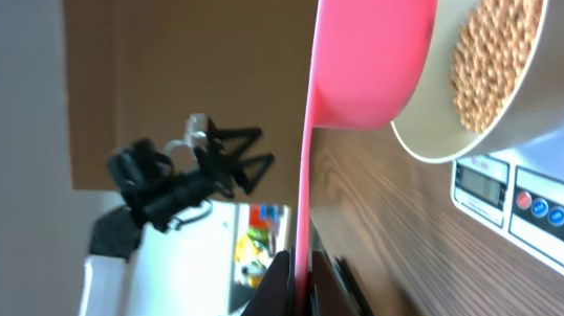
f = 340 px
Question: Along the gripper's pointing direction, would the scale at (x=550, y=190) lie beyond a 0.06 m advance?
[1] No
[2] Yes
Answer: 2

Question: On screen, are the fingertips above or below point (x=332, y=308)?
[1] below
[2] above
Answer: 2

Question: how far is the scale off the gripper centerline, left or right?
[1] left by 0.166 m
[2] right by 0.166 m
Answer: 2

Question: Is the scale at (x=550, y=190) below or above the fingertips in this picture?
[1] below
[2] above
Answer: 2

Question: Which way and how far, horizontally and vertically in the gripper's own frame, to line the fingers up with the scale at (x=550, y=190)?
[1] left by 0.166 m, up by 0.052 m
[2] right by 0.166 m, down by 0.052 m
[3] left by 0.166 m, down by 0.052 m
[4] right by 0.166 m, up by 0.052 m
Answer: 2

